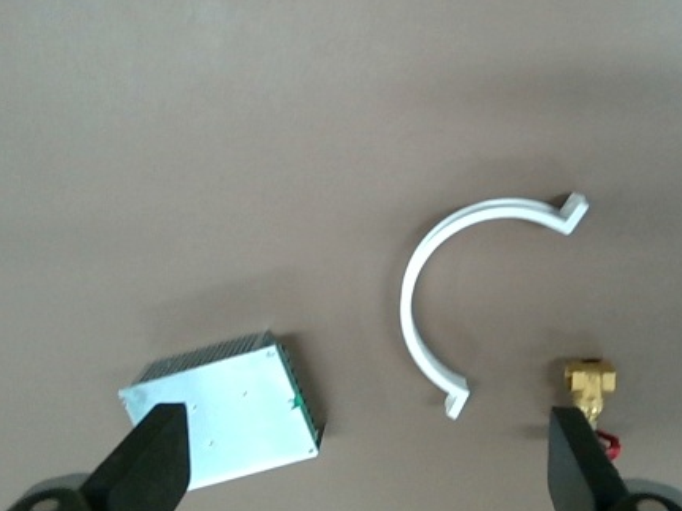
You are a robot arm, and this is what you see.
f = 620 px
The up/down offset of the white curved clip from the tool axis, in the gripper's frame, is 30 millimeters up.
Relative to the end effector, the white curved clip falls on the right.
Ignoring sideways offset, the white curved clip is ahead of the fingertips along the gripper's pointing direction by 289 millimeters.
